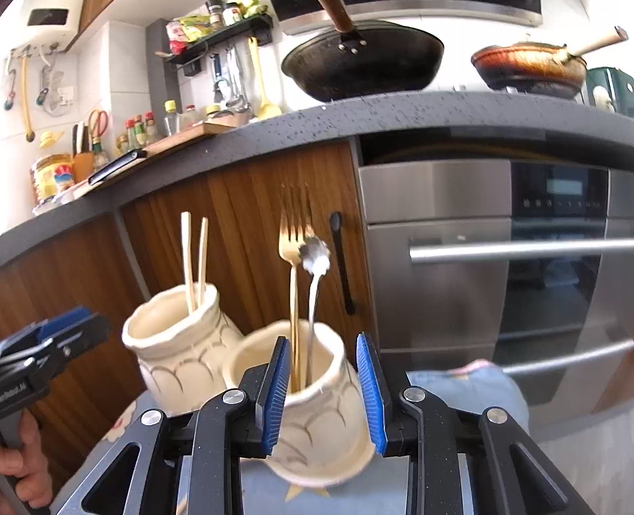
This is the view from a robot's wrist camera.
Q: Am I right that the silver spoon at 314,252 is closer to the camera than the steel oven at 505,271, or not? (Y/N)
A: Y
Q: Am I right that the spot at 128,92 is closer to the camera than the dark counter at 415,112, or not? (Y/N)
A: N
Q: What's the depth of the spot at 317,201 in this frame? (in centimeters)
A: 36.3
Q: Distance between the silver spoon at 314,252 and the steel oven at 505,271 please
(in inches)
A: 11.7
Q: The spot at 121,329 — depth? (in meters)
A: 0.449
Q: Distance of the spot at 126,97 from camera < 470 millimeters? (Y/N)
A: N
